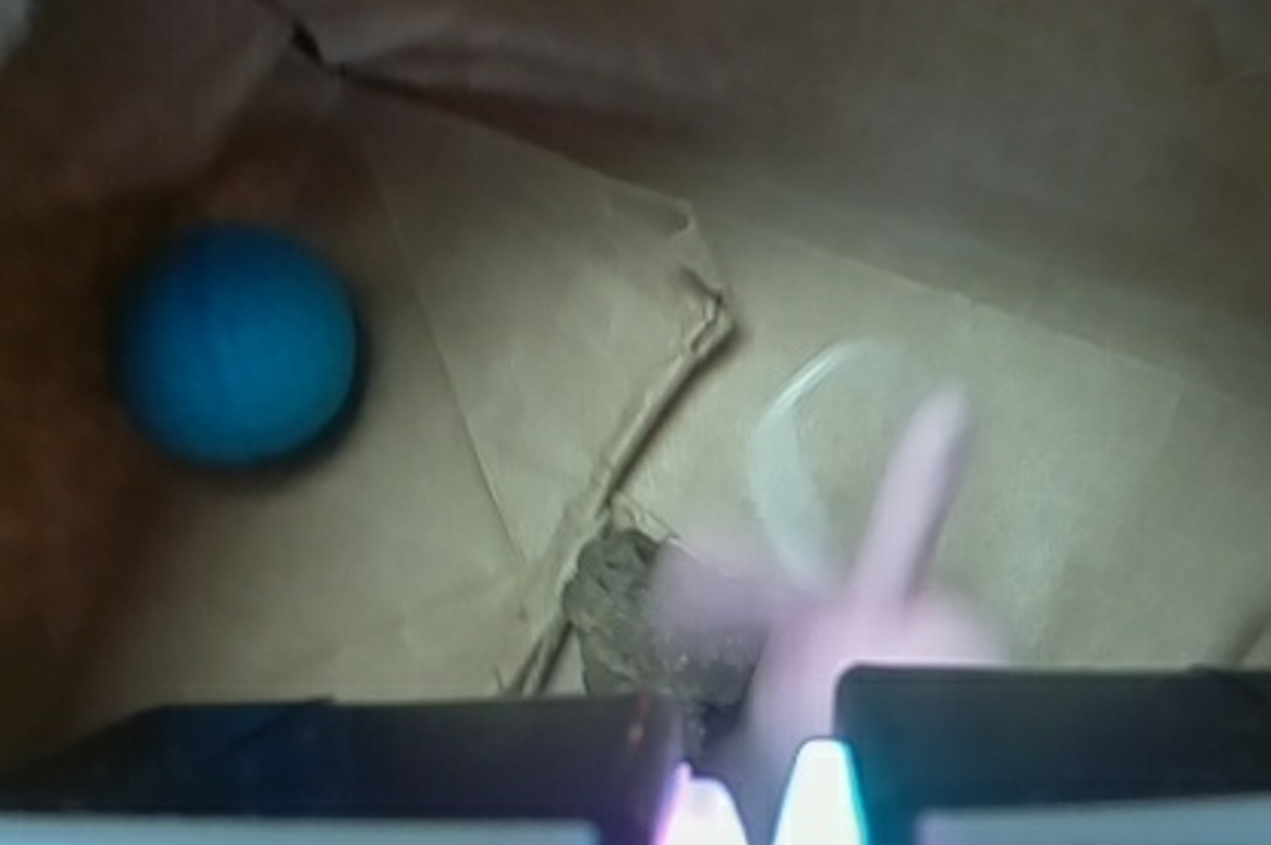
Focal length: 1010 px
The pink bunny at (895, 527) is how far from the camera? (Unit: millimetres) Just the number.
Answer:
173
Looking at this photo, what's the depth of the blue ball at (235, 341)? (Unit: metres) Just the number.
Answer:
0.156
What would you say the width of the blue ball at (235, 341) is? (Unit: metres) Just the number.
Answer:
0.039
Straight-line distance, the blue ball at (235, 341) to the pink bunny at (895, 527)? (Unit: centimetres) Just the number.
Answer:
11.2
